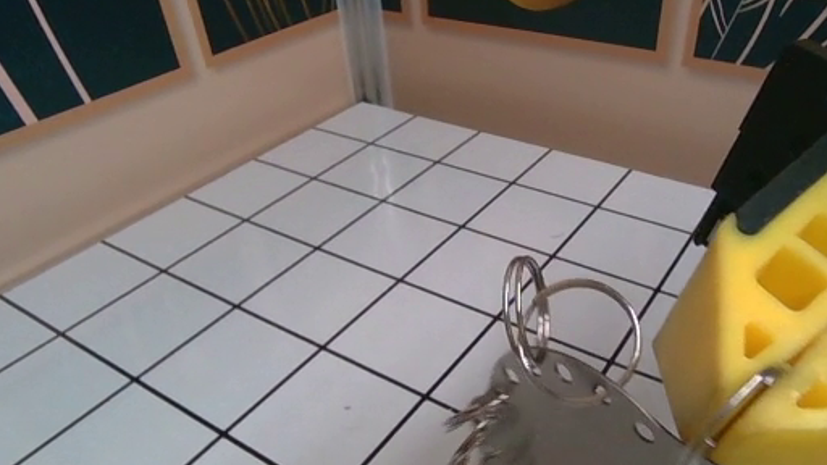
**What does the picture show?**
A white surface with a black grid meets two beige walls with dark framed panels, with a yellow and black gripper part and a grey piece with metal rings in the foreground.

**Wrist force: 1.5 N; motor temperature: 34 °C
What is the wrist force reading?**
The wrist force reading is 1.5 N.

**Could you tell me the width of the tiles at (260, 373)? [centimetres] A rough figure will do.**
9cm or so.

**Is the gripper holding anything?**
It isn't clear that the gripper is holding anything, though a grey piece with metal rings sits right beside its yellow part.

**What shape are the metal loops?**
The metal loops are round rings.

